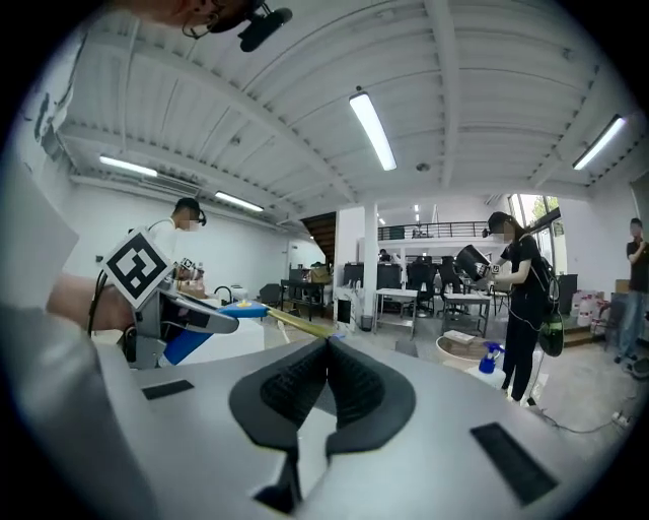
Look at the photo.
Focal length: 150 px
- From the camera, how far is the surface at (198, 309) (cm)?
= 16.6
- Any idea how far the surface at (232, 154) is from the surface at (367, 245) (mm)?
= 3237
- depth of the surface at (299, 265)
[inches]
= 207.9
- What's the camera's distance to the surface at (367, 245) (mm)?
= 3372
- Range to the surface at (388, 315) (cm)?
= 310.9
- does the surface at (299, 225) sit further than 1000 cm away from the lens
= no
